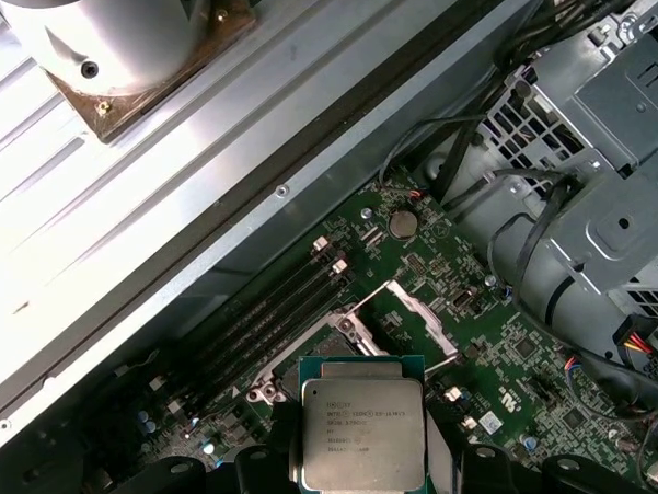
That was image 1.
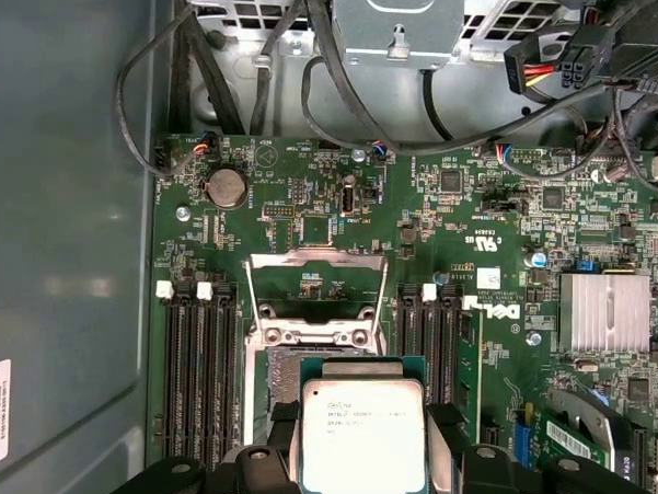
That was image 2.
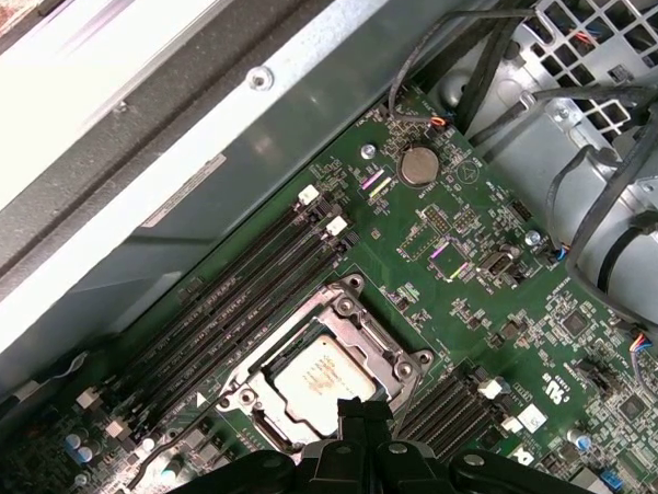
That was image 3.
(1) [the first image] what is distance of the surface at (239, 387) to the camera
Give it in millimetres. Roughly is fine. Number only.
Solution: 309
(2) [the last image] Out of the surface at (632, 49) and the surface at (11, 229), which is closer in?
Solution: surface at (11, 229)
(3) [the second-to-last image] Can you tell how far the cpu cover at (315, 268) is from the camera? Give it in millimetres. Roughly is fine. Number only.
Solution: 237
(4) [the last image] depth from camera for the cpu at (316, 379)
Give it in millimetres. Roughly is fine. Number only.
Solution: 224
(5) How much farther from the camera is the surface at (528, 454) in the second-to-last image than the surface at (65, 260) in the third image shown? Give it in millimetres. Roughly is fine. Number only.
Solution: 144
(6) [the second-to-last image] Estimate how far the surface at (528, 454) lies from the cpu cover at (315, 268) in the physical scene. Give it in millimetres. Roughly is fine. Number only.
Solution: 150
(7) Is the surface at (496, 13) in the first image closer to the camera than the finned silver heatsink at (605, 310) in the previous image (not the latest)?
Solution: yes
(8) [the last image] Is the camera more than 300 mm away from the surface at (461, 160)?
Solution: no
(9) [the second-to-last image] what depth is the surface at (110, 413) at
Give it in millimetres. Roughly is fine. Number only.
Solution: 198
